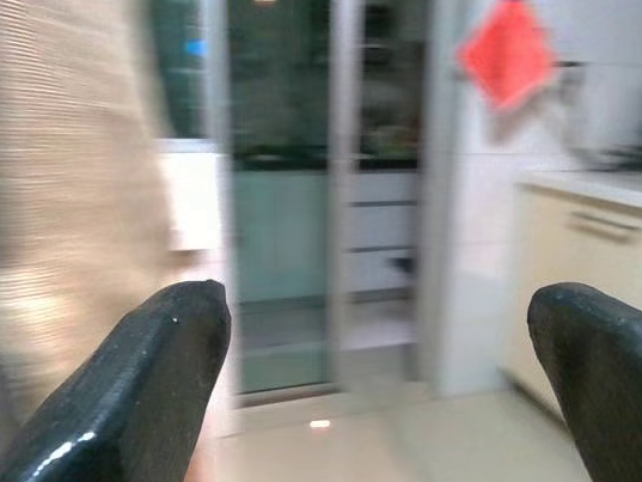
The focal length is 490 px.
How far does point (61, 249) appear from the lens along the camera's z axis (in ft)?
0.645

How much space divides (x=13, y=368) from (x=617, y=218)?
4.079 feet

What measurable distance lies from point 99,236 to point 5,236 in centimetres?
5.6

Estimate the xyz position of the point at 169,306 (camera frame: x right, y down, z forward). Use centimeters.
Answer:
(-2.4, 1.1, 8.0)

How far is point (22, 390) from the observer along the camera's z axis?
0.575 feet

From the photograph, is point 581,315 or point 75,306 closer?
point 581,315

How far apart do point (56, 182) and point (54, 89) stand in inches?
1.40

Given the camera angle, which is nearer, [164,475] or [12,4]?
[164,475]

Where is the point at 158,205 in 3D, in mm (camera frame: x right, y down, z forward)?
(-116, -25, 358)

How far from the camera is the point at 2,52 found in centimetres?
16.8

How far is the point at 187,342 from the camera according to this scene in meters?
0.079

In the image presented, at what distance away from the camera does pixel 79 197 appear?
0.693 ft

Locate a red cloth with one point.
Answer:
(507, 50)

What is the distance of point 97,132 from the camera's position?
233 millimetres

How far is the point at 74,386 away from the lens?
6.3cm

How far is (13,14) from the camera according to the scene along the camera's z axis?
17.1cm

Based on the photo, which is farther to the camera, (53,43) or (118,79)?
(118,79)

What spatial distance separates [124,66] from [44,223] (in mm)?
128
